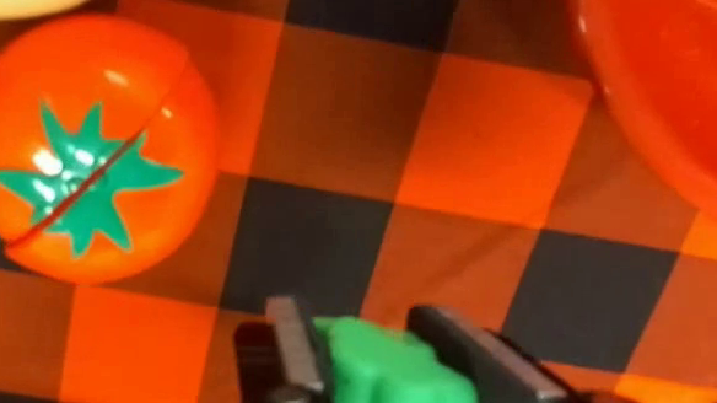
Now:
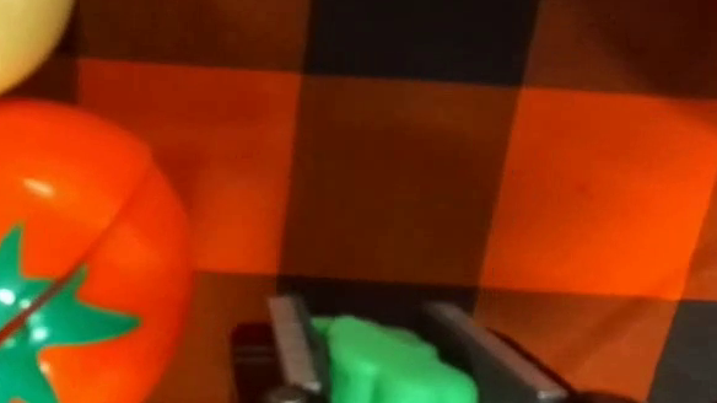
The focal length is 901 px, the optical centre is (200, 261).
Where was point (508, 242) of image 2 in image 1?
[421, 169]
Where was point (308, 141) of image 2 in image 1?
[283, 75]
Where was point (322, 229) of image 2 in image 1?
[285, 143]
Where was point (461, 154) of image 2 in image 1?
[393, 97]
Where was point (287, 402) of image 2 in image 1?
on the gripper
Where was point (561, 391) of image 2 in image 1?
on the gripper
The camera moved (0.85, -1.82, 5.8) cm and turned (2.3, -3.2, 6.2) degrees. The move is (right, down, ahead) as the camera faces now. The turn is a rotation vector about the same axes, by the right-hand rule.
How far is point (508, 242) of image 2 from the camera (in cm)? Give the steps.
Match in image 1: (421, 169)
Lens distortion: small
Corrected for the turn = (421, 169) rotated by (-2.3, 3.2, -6.2) degrees = (465, 178)
Disparity in y = 178 - 242 = -64 px
Pixels from centre = 178 - 261 = -83 px
Depth = (focal length * move down - pixels from centre * move ahead) / disparity = (901 * (-1.82) - (-83) * 5.8) / (-64) = (-1639.82 - (-481.4)) / (-64) = -1158.42 / (-64) = 18.1 cm
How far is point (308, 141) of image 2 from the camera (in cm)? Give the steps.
Match in image 1: (283, 75)
Lens distortion: small
Corrected for the turn = (283, 75) rotated by (-2.3, 3.2, -6.2) degrees = (314, 101)
Disparity in y = 101 - 141 = -40 px
Pixels from centre = 101 - 261 = -160 px
Depth = (focal length * move down - pixels from centre * move ahead) / disparity = (901 * (-1.82) - (-160) * 5.8) / (-40) = (-1639.82 - (-928)) / (-40) = -711.82 / (-40) = 17.8 cm
